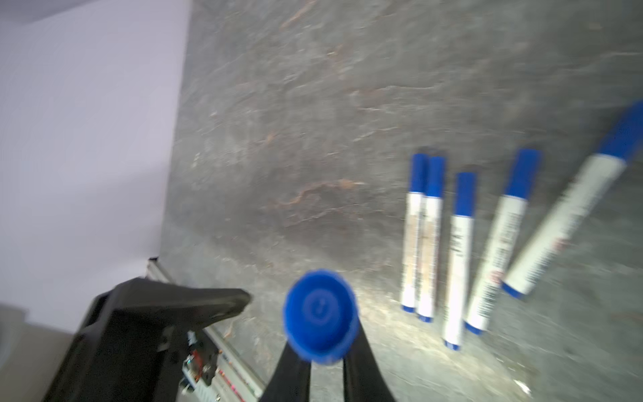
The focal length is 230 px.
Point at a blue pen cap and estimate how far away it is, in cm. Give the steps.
Position in the image: (525, 165)
Endpoints: (516, 196), (530, 149)
Size in the image = sqrt((530 - 516)^2 + (196 - 149)^2) = 49 px
Real size: about 3.4 cm
Distance = focal length * real size / size in the image = 230 * 3.4 / 49 = 16.0 cm
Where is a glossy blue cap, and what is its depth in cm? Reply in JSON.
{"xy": [436, 161], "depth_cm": 20.1}
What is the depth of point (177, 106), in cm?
60.9
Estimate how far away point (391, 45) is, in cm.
24.5
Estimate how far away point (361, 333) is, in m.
0.074
